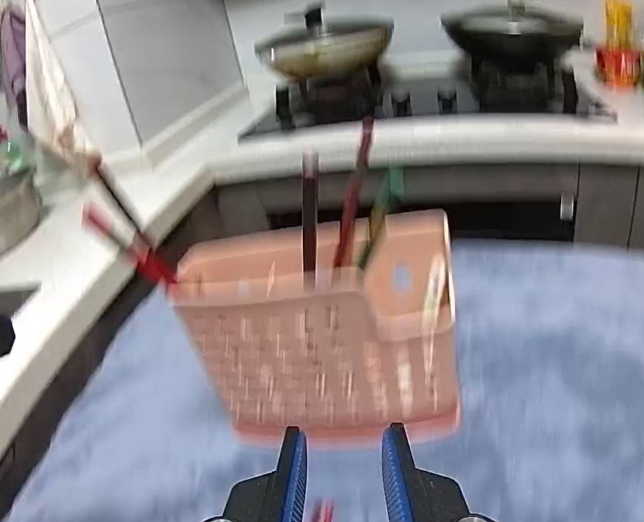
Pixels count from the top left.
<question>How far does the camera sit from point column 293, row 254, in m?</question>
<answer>Approx. 0.333 meters</answer>
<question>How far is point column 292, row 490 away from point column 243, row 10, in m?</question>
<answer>Approx. 1.401 meters</answer>
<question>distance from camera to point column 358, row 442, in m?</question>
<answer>Approx. 0.331 meters</answer>
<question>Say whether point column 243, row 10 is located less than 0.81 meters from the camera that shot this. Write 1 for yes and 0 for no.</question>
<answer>0</answer>
